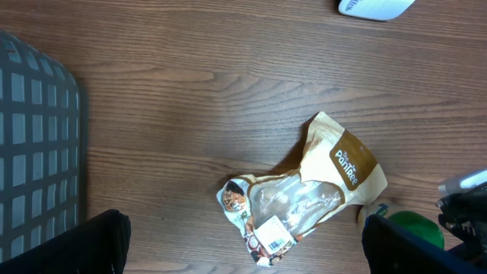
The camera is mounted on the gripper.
- sideways offset of the grey basket @ 42,148 from fingertips: Left by 19.7 centimeters.
- the grey basket @ 42,148 distance along gripper axis: 13.9 centimeters.
